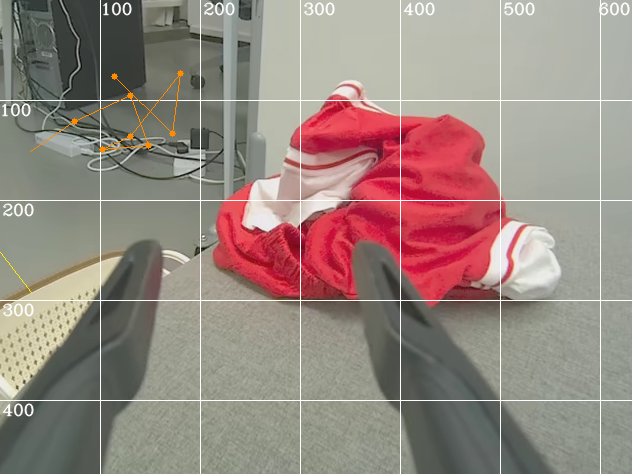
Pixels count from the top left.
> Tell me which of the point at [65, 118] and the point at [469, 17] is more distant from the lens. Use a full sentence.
In this photo, of the point at [65, 118] and the point at [469, 17], the more distant one is the point at [65, 118].
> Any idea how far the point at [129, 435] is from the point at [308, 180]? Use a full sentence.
As the crow flies, the point at [129, 435] to the point at [308, 180] is 20.6 centimetres.
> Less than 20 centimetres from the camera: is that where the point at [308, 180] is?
no
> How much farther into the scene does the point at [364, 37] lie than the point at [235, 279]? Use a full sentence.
The depth of the point at [364, 37] exceeds that of the point at [235, 279] by 49.5 centimetres.
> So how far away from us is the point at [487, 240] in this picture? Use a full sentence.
The distance between the camera and the point at [487, 240] comes out to 35.2 centimetres.
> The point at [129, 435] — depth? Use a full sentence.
From the viewpoint of this photo, the point at [129, 435] is 25.8 centimetres away.
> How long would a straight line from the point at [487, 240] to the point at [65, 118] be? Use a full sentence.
In the real scene, the point at [487, 240] and the point at [65, 118] are separated by 183.9 centimetres, point to point.
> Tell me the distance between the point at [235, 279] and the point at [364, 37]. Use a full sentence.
From the point at [235, 279] to the point at [364, 37] it is 64.2 centimetres.
